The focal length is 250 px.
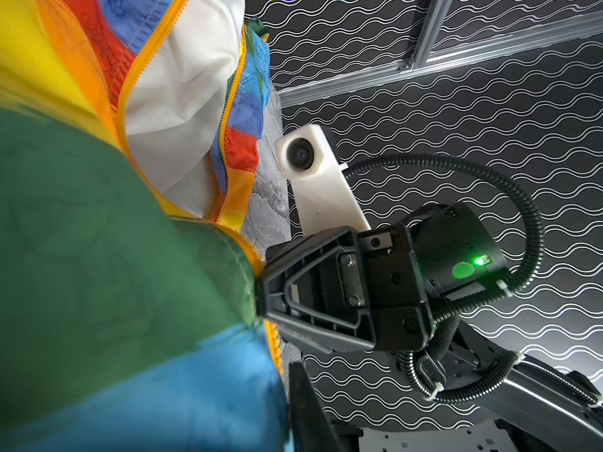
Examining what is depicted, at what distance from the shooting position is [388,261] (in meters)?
0.163

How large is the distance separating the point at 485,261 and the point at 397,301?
83 millimetres

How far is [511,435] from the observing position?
13.38 inches

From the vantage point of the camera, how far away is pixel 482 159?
2.113ft

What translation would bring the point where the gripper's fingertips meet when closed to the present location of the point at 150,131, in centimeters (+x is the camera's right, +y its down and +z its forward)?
(-12.0, -12.1, 10.5)

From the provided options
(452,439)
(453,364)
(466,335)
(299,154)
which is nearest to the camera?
(299,154)

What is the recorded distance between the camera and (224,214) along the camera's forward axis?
1.020 ft

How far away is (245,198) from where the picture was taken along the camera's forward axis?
14.03 inches

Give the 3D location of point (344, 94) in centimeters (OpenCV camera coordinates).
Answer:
(11.9, -35.2, 71.8)

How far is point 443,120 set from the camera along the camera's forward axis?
2.190 feet

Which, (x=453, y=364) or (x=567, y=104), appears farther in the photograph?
(x=567, y=104)

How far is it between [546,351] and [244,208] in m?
0.692

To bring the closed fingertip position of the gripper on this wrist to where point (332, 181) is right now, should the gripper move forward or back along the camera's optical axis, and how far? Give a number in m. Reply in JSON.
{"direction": "forward", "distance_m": 0.083}

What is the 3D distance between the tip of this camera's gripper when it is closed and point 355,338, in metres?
0.059

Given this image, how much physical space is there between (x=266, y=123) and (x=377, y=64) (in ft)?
1.230

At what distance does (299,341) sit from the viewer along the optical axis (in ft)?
0.453

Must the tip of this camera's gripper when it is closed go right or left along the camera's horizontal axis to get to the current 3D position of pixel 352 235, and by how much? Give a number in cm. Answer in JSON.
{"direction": "right", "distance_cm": 4.0}

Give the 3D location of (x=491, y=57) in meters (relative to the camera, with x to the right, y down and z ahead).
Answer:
(0.470, -0.394, 0.652)

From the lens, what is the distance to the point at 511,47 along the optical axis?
2.080 feet

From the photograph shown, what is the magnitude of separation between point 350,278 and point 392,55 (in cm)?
71.0

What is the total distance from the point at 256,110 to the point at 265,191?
182 mm

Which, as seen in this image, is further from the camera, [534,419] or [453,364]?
[534,419]

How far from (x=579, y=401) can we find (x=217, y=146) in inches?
17.80

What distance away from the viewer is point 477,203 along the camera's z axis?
2.087 feet

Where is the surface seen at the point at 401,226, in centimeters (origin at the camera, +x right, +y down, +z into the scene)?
(6.2, 0.0, 16.5)

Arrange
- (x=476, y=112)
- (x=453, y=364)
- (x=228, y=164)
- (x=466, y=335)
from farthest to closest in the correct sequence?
(x=476, y=112) → (x=228, y=164) → (x=466, y=335) → (x=453, y=364)

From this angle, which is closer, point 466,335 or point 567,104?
point 466,335
